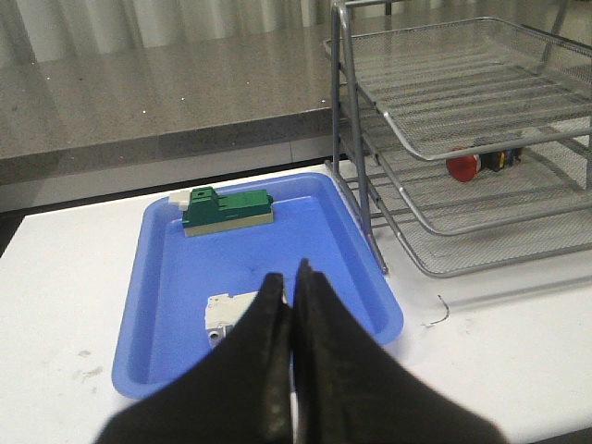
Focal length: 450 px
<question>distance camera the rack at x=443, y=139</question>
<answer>42.1 cm.</answer>
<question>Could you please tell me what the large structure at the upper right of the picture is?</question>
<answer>A metal wire mesh rack</answer>
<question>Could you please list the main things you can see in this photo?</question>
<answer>Tray, blocks, wire rack, white table, dark gripper</answer>
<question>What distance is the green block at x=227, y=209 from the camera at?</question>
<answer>58.2 cm.</answer>
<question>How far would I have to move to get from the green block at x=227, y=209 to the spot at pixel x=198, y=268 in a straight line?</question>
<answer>8.7 cm.</answer>
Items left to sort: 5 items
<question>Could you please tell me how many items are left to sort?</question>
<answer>5 items</answer>
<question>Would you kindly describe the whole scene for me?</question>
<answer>A blue tray sits on a white surface, holding a green block-like piece near its back edge and a whitish piece nearer the front. To the right stands a metal mesh rack with two levels, with a red and dark object on the lower one. A dark, blurry shape, probably part of the gripper, rises from the bottom of the picture.</answer>
